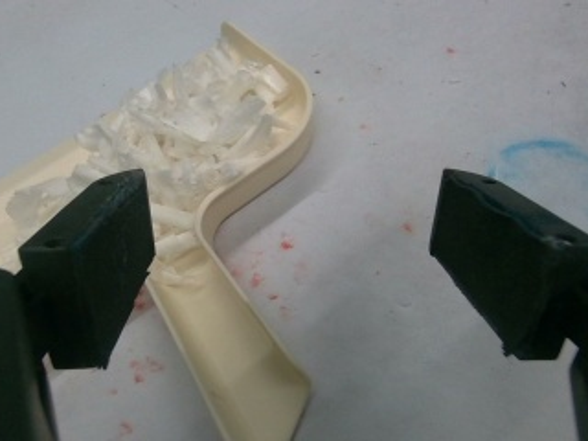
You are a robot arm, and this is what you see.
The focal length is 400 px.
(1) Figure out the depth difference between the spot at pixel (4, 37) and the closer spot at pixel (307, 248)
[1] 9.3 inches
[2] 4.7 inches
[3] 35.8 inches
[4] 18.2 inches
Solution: 2
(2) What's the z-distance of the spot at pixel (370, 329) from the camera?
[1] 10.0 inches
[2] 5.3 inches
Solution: 2
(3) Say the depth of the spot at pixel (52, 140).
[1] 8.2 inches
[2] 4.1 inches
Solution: 1
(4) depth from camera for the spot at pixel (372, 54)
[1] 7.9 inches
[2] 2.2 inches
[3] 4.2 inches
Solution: 1
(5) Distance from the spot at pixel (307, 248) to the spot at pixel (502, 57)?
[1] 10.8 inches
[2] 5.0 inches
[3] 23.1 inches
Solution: 2
